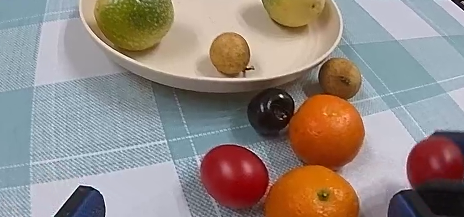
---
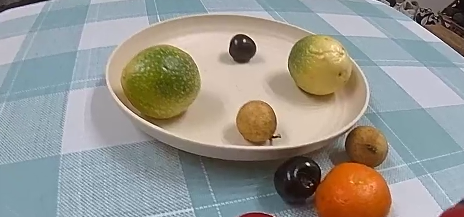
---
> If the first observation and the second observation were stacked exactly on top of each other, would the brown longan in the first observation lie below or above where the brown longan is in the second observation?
above
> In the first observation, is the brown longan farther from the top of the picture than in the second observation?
no
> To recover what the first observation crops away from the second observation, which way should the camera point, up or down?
up
